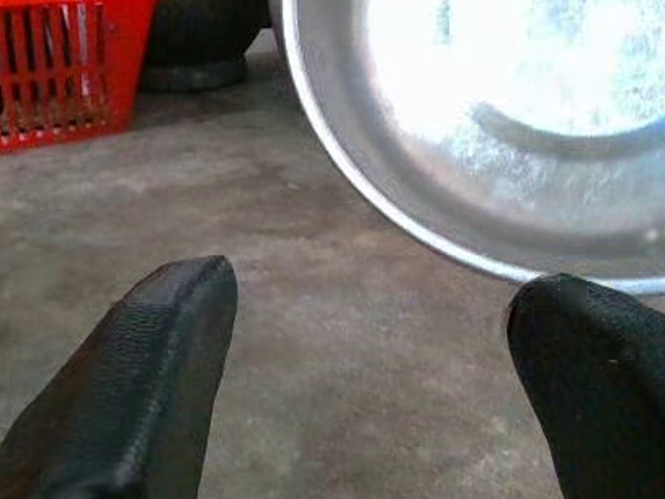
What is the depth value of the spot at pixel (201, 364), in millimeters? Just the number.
81
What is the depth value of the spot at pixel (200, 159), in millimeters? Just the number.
352
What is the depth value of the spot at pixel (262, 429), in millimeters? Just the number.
160
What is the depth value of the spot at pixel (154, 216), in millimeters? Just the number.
282
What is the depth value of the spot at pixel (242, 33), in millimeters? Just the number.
505
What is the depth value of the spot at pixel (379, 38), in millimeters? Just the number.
198
